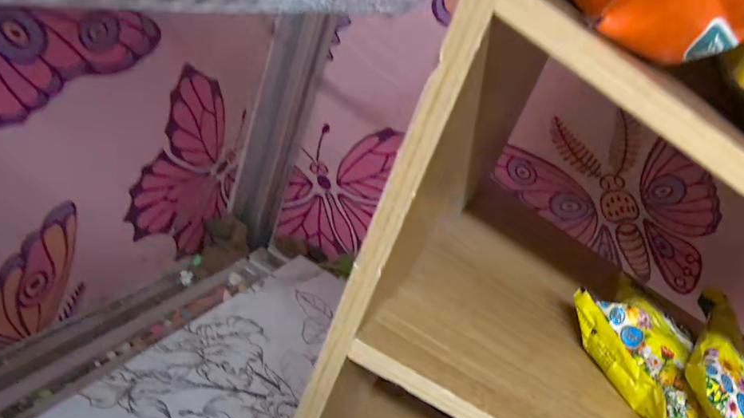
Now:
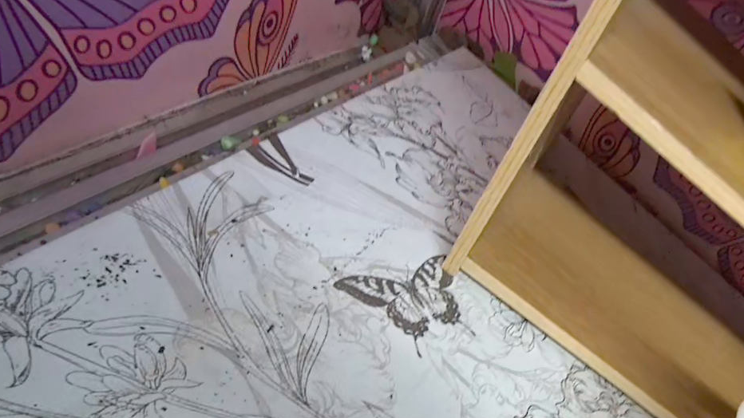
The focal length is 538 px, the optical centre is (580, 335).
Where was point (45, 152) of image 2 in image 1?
out of view
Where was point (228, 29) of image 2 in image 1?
out of view
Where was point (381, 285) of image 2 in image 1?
out of view
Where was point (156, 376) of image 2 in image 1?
out of view
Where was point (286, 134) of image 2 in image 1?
out of view
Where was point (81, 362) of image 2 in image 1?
out of view
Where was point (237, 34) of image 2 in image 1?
out of view
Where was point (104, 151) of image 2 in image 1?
out of view
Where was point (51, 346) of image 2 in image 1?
out of view
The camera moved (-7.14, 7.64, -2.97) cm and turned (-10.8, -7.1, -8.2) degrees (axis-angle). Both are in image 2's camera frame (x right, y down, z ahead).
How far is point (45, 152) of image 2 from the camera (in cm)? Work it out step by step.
Match in image 1: out of view, so can't triangulate
Estimated depth ≈ 32.5 cm
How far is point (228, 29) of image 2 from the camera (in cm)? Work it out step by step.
Match in image 1: out of view, so can't triangulate
Estimated depth ≈ 39.6 cm
